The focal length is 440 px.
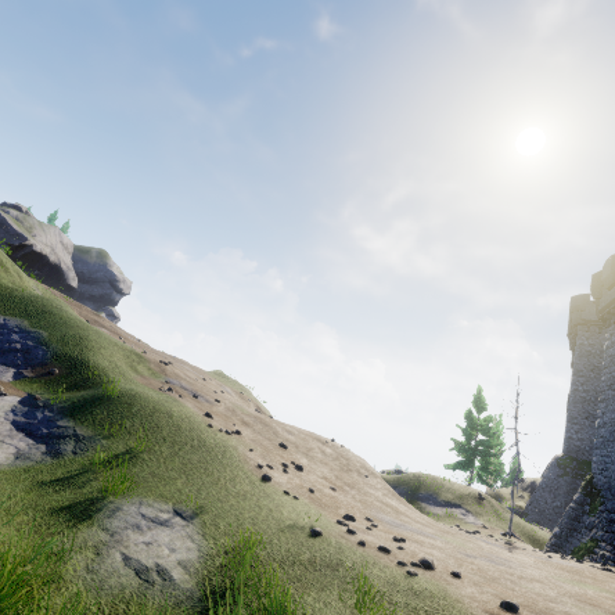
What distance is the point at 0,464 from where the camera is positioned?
27.7 ft

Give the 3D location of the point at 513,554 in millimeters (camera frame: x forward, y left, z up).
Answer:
(14075, -6535, -7955)

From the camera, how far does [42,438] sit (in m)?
10.00

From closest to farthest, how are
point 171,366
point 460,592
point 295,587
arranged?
point 295,587, point 460,592, point 171,366

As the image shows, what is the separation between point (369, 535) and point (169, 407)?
22.8ft

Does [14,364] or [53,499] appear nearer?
[53,499]

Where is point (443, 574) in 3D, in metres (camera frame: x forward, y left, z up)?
(8.15, -2.53, -5.01)

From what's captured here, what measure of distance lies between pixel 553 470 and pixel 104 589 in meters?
48.4

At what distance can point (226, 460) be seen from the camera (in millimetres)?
11518

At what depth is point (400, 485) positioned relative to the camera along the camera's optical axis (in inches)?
1268

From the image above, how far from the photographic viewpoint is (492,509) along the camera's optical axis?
28.7m

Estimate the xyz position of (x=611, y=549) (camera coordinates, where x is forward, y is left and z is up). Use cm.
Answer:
(2085, -1417, -1140)

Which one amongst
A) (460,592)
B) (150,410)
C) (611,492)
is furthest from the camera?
(611,492)

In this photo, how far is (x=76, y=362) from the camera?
49.8 ft

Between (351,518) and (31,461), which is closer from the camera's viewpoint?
(31,461)

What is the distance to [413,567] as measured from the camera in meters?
8.13

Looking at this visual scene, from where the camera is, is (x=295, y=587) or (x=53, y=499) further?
(x=53, y=499)

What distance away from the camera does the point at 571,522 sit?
85.5 ft

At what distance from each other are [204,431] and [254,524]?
4710 millimetres

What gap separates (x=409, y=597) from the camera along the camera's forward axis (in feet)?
22.7

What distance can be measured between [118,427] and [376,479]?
10678 mm

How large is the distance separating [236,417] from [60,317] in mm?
8968

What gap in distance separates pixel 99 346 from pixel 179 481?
9.61 metres
